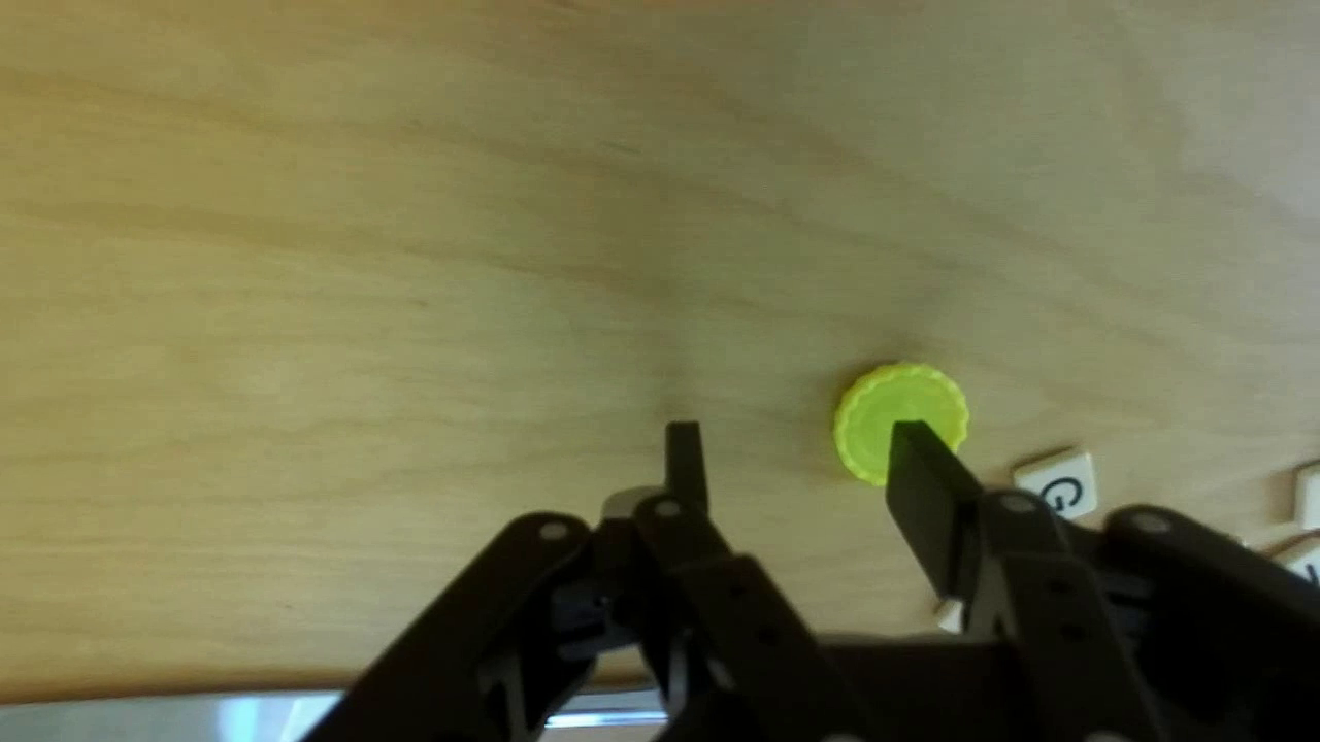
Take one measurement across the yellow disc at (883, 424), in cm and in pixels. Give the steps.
Physical span: about 3.1 cm
Edge pixels: (836, 447), (959, 389)
Span in the image = sqrt((959 - 836)^2 + (447 - 389)^2) = 136 px
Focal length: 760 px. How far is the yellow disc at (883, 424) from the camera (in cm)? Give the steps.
Depth = focal length * physical span / span in the image = 760 * 3.1 / 136 = 17.3 cm
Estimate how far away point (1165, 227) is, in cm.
16.8
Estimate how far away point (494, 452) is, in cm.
17.5
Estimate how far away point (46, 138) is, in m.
0.140
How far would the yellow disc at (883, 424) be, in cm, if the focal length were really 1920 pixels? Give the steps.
Depth = focal length * physical span / span in the image = 1920 * 3.1 / 136 = 43.8 cm
